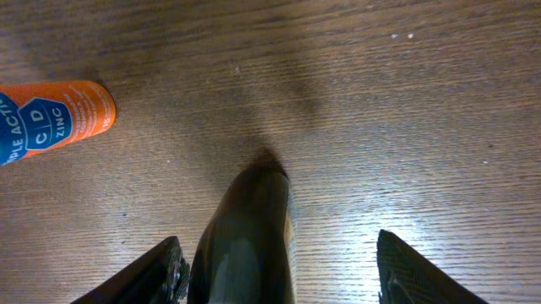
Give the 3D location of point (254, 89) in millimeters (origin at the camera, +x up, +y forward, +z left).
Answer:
(30, 136, 7)

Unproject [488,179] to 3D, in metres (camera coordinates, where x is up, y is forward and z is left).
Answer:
(-0.014, 0.138, -0.112)

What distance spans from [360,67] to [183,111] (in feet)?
0.297

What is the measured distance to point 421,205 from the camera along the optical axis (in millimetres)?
145

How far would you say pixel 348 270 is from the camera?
6.35 inches

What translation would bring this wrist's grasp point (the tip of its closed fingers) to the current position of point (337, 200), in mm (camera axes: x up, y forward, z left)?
(8, 54, -38)

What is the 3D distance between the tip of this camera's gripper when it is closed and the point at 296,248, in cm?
7.1

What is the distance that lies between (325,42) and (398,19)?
0.109 ft

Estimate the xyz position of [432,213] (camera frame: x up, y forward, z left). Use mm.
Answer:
(-33, 146, -88)

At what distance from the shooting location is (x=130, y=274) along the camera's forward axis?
0.066m

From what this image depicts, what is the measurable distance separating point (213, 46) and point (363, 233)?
12.8 centimetres

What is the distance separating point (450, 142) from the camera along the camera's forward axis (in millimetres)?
135

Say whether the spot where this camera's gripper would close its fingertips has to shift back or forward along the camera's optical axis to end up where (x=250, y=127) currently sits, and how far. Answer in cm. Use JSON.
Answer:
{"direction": "forward", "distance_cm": 4.7}

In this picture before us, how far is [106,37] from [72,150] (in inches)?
2.67

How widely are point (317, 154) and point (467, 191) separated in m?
0.080

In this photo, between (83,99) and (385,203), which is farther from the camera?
(385,203)

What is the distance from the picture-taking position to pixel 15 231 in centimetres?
17.7

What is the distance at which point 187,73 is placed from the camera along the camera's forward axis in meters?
0.137

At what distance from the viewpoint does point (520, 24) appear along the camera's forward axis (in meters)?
0.118

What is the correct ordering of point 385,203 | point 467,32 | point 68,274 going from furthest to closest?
point 68,274 → point 385,203 → point 467,32

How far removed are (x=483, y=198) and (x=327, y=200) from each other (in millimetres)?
80

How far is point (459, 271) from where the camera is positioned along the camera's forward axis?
0.508 ft

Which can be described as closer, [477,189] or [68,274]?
[477,189]

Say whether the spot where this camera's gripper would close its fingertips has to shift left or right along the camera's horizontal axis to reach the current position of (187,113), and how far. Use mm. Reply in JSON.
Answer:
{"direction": "left", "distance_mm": 42}

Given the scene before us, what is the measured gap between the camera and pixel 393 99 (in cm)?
13.1

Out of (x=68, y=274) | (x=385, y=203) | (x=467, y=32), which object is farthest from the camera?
(x=68, y=274)
